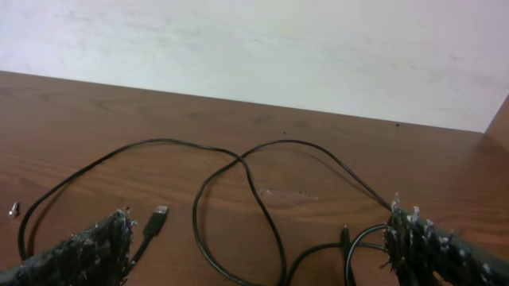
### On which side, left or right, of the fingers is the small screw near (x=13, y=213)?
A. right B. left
B

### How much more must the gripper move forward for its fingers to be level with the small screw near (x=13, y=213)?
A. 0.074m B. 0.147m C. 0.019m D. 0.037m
B

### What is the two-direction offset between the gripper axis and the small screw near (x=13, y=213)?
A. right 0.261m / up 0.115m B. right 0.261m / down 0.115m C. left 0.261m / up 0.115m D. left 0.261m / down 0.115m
D

